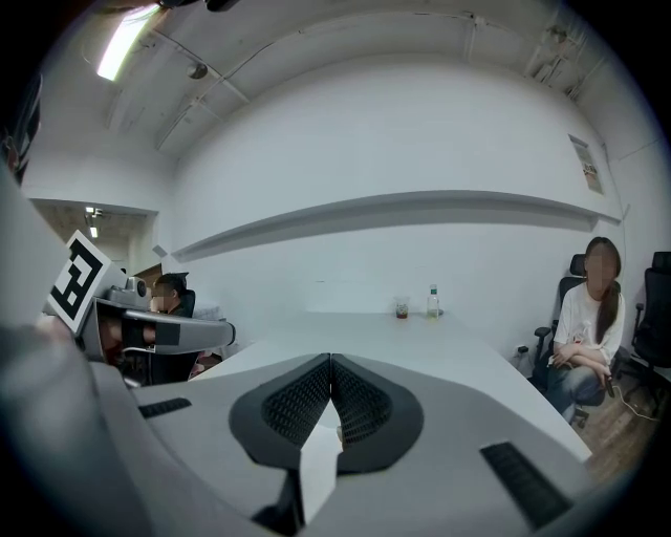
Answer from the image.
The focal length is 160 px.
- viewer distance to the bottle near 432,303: 0.779 m
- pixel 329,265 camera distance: 1.098 m
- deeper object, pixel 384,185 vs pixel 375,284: pixel 375,284
